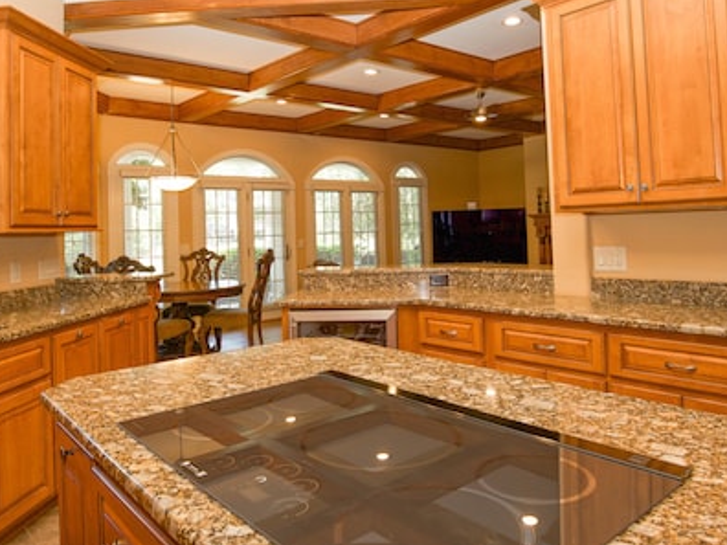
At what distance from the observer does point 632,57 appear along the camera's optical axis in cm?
242

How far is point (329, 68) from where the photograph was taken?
16.0ft

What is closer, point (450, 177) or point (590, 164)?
point (590, 164)

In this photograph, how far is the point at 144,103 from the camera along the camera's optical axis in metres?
6.68

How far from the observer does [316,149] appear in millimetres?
8287

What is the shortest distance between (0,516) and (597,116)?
3.11 meters

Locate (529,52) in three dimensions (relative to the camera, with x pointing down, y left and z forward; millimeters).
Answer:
(-2025, -1532, 5035)

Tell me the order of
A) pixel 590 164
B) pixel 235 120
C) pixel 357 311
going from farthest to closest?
pixel 235 120 → pixel 357 311 → pixel 590 164

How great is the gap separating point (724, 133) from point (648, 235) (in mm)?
655

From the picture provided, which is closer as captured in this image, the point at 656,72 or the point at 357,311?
the point at 656,72

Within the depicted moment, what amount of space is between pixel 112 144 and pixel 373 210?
393 cm

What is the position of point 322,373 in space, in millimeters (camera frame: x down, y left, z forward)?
(273, 109, 1539)

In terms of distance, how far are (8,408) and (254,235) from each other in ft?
18.0

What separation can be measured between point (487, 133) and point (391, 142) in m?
1.64

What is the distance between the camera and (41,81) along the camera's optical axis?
9.97ft

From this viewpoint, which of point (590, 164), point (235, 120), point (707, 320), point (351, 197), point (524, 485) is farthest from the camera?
point (351, 197)

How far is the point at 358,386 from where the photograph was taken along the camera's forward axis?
4.60 feet

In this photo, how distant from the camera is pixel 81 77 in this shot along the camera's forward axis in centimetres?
341

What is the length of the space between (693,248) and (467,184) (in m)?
7.72

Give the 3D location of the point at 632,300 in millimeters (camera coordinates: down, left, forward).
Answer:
(133, -1330, 2715)

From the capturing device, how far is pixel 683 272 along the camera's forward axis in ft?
8.51

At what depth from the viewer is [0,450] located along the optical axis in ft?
7.79

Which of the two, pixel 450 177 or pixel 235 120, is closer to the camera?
pixel 235 120
